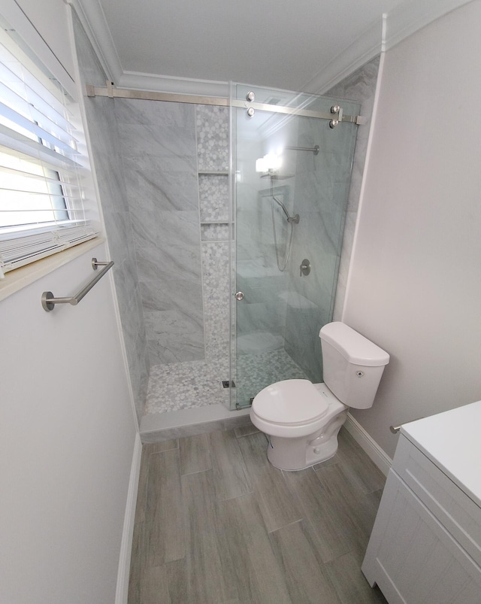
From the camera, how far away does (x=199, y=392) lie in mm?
2104

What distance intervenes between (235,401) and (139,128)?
7.01ft

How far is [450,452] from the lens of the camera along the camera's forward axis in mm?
750

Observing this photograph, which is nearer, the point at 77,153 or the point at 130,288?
the point at 77,153

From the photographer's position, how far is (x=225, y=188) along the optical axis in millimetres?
2158

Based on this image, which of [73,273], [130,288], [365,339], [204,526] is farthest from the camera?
[130,288]

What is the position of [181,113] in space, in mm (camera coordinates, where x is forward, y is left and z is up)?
(1898, 442, 1406)

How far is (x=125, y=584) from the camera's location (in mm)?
1039

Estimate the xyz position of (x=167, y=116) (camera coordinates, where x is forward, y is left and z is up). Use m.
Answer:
(1.89, 0.54, 1.38)

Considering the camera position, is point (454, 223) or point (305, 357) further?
point (305, 357)

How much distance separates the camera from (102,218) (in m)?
1.24

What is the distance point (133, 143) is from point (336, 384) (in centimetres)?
221

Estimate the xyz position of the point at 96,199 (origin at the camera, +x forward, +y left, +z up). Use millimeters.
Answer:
(1177, 668, 474)

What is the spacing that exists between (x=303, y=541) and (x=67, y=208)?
72.3 inches

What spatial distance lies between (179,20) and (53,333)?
1.58m

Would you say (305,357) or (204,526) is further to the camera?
(305,357)

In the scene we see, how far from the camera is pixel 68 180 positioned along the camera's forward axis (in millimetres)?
1021

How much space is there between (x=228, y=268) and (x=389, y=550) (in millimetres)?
2016

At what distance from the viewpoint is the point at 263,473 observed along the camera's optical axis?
1.54 metres

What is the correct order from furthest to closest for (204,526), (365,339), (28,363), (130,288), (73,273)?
(130,288)
(365,339)
(204,526)
(73,273)
(28,363)

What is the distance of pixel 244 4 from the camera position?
114 centimetres

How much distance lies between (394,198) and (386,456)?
1477 millimetres

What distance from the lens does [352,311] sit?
1721 millimetres
